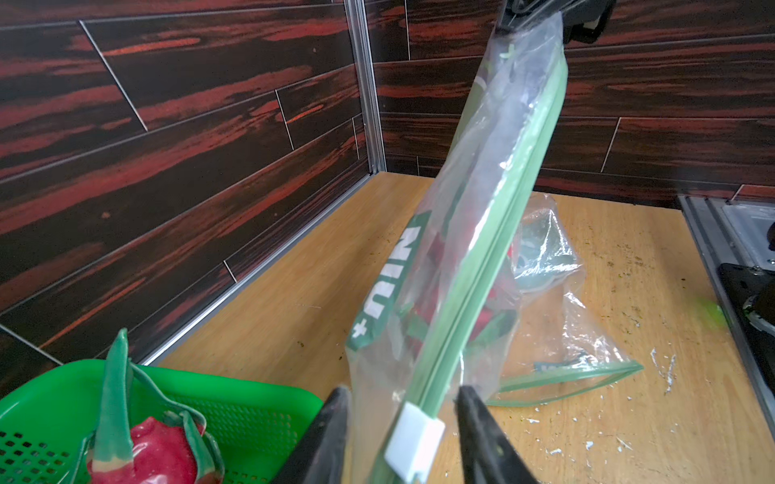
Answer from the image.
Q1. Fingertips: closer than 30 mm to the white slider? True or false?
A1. true

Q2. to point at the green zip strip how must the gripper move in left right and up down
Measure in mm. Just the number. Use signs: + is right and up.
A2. +37, +45

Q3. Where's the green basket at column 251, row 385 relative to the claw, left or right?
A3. left

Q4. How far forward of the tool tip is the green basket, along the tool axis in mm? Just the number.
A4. 110

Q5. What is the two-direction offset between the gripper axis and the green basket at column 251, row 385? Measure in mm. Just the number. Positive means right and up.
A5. -137, -139

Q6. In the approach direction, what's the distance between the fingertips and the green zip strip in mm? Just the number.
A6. 32

